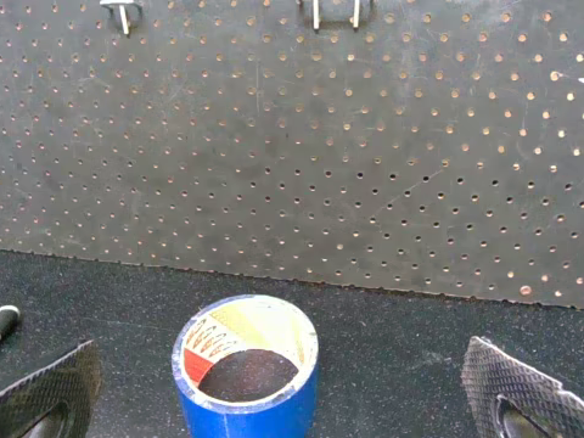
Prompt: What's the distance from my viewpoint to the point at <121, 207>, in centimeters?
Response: about 38.5 centimeters

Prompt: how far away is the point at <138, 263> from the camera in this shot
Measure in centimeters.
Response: about 40.5 centimeters

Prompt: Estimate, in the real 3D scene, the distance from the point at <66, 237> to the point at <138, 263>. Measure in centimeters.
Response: about 8.3 centimeters

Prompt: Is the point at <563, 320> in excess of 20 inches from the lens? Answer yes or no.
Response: no

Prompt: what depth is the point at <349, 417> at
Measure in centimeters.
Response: about 25.3 centimeters

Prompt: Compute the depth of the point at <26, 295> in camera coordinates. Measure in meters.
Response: about 0.364 meters

